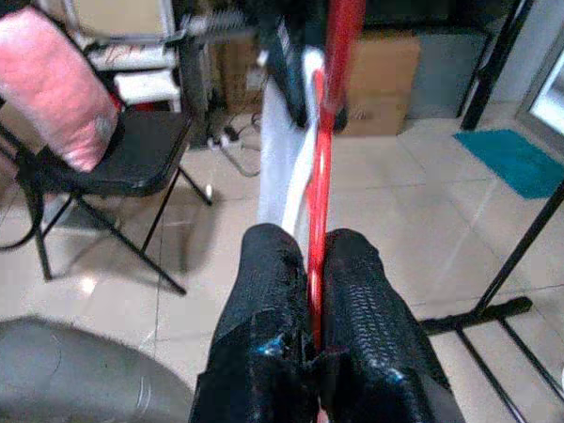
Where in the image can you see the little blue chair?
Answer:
not in frame
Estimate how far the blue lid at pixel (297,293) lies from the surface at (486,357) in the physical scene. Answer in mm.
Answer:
no blue lid in view
